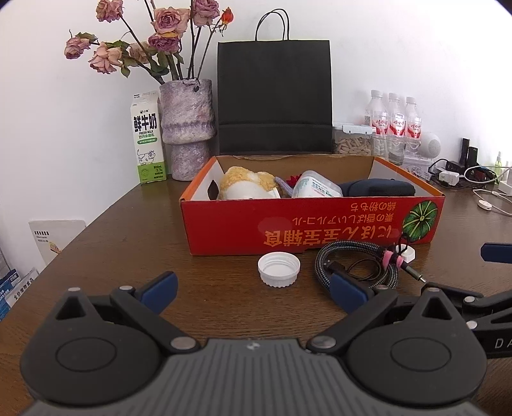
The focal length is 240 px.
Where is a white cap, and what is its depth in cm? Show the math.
Pixel: (279, 268)
Edges: (258, 269), (300, 269)
Size in pixels = 300 − 258 = 42 px
True size ≈ 4.0 cm
Depth = focal length × true size / size in pixels = 240 × 4.0 / 42 = 22.9 cm
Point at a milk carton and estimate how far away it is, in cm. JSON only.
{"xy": [148, 139], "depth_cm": 52.5}
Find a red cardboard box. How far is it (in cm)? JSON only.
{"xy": [243, 230], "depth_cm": 25.4}
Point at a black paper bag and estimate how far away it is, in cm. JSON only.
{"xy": [273, 99], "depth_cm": 47.5}
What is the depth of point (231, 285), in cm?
22.8
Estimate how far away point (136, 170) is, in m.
0.65
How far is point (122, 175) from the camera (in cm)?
66.3
